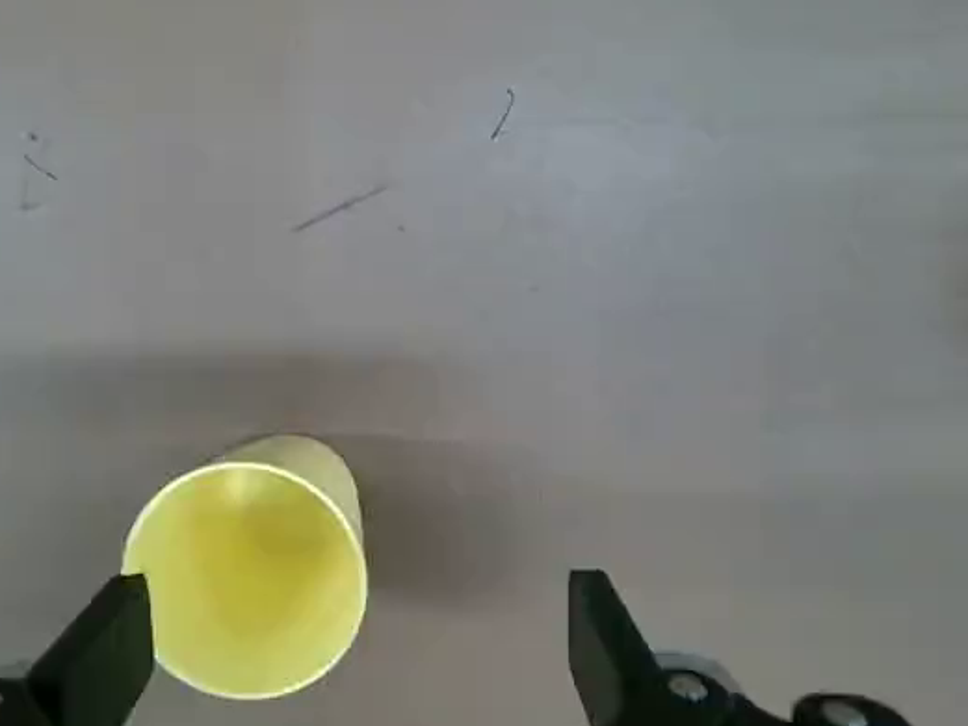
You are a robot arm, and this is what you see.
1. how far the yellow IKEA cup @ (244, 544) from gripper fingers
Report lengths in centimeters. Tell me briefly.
Something like 14.8 centimeters.
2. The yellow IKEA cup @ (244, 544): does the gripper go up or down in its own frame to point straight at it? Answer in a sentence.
Move the gripper down.
